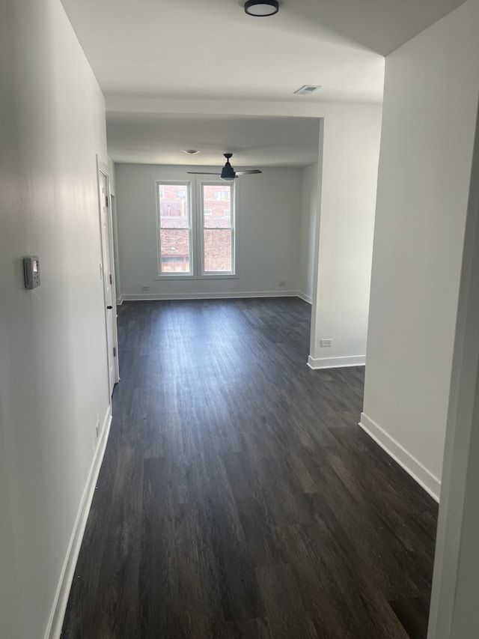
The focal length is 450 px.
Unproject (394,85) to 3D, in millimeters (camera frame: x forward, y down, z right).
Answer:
(3021, -1571, 1040)

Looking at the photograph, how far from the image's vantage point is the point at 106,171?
4.08m

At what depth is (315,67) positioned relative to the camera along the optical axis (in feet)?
10.8

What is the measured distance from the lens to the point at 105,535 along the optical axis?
2.30 m

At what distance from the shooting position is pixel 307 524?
2.42m

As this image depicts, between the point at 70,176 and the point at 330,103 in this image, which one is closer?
the point at 70,176

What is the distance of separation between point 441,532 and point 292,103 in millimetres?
4178

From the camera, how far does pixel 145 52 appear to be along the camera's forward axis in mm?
2971

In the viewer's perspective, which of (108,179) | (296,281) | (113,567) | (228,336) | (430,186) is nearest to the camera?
(113,567)

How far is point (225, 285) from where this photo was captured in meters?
9.56

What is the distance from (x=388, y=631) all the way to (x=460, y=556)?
3.27ft

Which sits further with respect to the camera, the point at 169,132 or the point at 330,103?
the point at 169,132

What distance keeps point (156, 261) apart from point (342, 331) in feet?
17.0

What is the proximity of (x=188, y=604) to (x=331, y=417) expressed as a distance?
217cm

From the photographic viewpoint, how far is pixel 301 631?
1.77 meters

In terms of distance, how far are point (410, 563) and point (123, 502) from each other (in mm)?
1558

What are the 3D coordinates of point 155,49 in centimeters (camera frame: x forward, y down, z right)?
(292, -175, -55)

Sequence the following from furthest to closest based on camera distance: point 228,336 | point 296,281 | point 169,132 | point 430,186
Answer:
point 296,281
point 228,336
point 169,132
point 430,186

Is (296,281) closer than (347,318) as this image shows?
No

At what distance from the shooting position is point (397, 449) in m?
3.08

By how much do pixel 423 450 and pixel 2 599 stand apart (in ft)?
7.89

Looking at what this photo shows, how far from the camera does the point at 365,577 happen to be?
204 centimetres

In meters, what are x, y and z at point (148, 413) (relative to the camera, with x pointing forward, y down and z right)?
(3.84, 0.80, -0.78)
